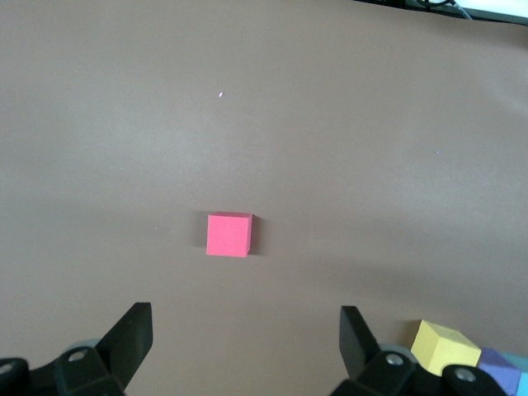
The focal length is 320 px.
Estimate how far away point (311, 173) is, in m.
0.52
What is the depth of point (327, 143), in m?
0.52
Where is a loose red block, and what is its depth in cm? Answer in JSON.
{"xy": [228, 235], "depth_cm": 47.5}
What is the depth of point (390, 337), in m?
0.53
